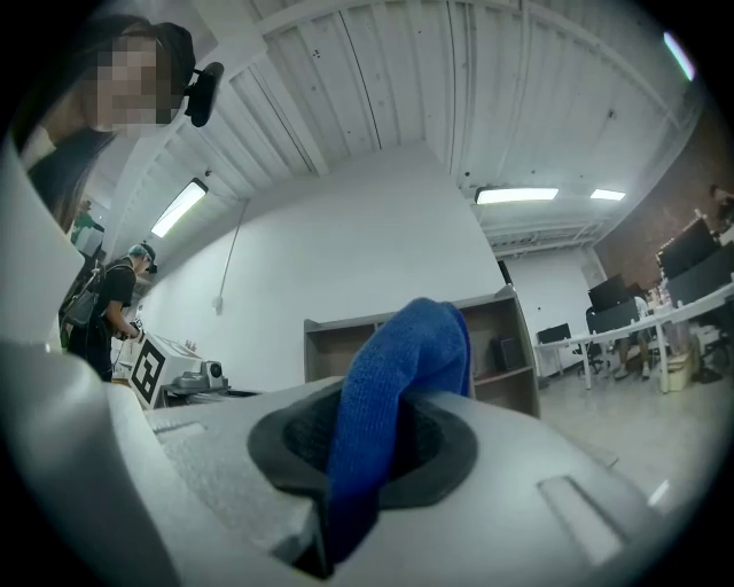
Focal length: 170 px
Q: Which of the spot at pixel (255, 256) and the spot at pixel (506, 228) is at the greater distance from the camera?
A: The spot at pixel (506, 228)
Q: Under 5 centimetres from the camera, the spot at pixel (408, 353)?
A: Nope
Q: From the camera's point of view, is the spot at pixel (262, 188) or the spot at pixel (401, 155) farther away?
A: The spot at pixel (262, 188)
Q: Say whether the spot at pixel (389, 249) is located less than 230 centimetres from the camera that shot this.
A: Yep
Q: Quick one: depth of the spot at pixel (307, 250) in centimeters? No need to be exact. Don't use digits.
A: One hundred eleven centimetres
